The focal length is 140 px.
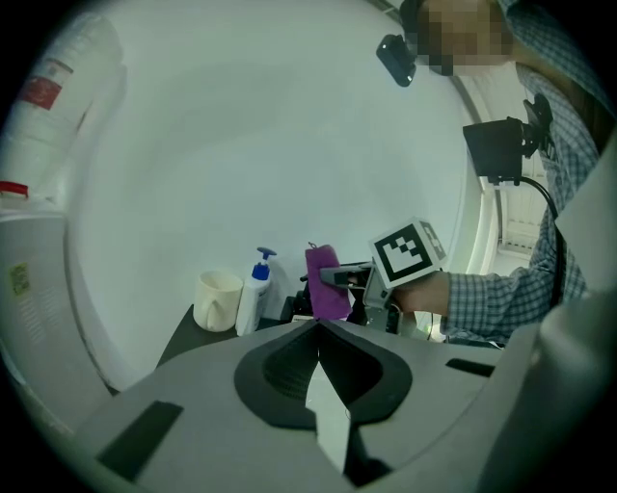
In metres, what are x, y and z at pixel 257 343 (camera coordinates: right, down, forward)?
(-0.030, 0.055, 0.071)

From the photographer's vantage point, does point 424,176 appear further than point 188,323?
Yes

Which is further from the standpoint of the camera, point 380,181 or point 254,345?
point 380,181

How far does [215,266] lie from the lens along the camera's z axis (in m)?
0.278

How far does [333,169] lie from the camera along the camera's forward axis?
327mm

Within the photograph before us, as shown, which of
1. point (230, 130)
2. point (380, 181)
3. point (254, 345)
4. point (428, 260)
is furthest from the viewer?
point (380, 181)

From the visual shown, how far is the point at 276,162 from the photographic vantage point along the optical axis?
28.0 centimetres

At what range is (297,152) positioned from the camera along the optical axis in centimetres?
29.0

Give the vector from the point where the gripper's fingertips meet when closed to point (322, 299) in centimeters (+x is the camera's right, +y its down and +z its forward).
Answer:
(1.2, 4.3, 14.2)

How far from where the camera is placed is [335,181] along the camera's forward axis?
33.5 centimetres

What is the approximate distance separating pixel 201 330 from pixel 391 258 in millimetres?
374

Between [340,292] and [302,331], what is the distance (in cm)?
17.5

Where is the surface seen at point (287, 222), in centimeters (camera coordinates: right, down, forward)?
(-5.2, -5.3, 31.7)

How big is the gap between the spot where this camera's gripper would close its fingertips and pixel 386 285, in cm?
9.2

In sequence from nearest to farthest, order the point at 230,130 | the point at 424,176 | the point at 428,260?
the point at 428,260 < the point at 230,130 < the point at 424,176

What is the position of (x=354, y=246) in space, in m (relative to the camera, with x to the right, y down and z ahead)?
(0.119, 0.001, 0.394)

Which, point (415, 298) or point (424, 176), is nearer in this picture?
point (415, 298)

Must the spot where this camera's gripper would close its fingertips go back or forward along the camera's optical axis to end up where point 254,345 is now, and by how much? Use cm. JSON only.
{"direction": "back", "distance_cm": 4.2}

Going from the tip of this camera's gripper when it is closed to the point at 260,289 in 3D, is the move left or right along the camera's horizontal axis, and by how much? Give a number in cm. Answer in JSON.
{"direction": "left", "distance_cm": 10.1}

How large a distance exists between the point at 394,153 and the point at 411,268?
0.440 meters

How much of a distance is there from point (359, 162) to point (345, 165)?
1.85 inches

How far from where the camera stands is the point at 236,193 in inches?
10.49

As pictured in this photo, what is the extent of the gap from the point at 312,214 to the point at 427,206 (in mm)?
512

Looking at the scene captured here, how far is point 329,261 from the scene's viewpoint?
0.275 metres

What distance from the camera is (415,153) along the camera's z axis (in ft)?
1.395

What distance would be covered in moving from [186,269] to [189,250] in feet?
0.139

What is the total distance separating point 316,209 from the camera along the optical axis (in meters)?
0.334
